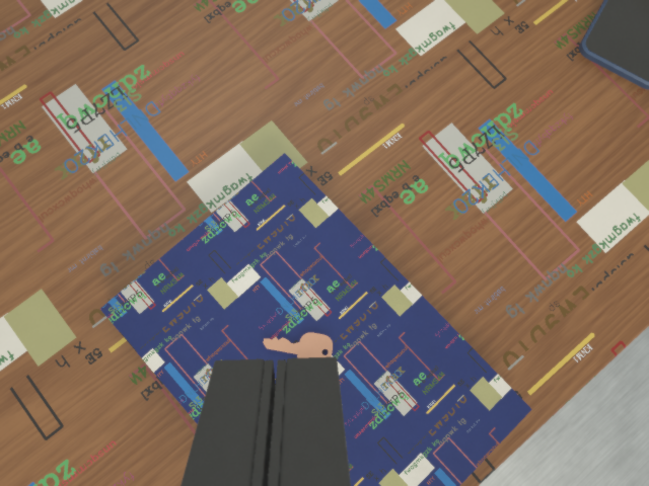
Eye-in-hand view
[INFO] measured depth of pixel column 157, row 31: 17.0 inches
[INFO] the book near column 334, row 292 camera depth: 14.3 inches
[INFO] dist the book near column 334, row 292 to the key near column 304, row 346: 1.6 inches
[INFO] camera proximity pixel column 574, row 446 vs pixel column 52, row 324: pixel column 52, row 324
